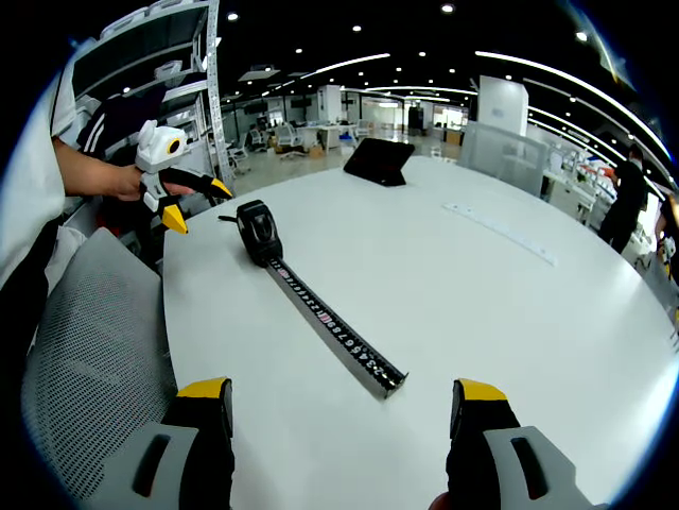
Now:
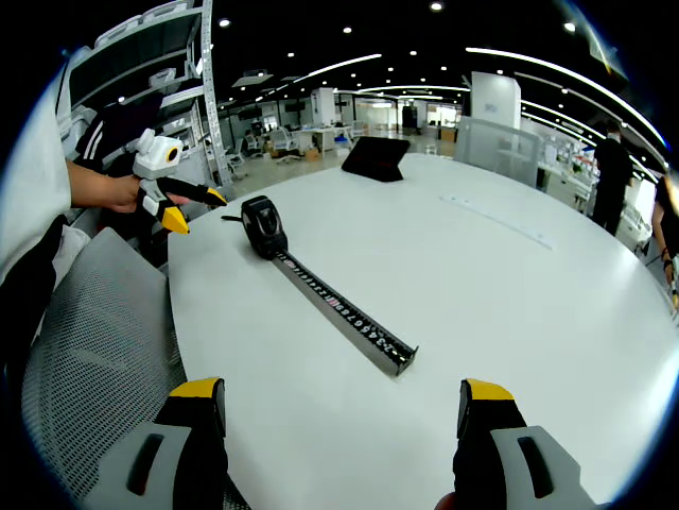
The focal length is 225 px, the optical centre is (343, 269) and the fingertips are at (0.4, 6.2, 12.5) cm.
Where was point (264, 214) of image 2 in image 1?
[259, 220]
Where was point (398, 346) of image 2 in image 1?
[389, 369]
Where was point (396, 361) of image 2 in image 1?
[385, 386]
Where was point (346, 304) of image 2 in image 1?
[338, 321]
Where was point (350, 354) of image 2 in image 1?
[340, 372]
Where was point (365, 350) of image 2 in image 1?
[355, 371]
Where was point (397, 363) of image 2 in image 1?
[386, 388]
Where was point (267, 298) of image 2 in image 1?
[259, 308]
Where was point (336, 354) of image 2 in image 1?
[326, 373]
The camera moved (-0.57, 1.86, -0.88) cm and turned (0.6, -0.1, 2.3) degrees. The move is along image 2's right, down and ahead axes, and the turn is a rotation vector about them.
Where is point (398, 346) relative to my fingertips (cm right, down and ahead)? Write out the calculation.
Match in image 1: (389, 369)
Lens distortion: too large to triangulate
Depth by eye ~ 18.6 cm
Right of the camera ~ 4.9 cm
Down from the camera ~ 6.7 cm
From the fingertips = (right, down, depth) - fingertips = (4.9, 6.7, 18.6) - (0.4, 6.2, 12.5) = (4.5, 0.5, 6.1) cm
Between the fingers? no
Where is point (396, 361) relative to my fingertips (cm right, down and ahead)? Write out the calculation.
Match in image 1: (385, 386)
Lens distortion: too large to triangulate
Depth by eye ~ 17.5 cm
Right of the camera ~ 4.5 cm
Down from the camera ~ 7.8 cm
From the fingertips = (right, down, depth) - fingertips = (4.5, 7.8, 17.5) - (0.4, 6.2, 12.5) = (4.1, 1.6, 5.0) cm
Between the fingers? no
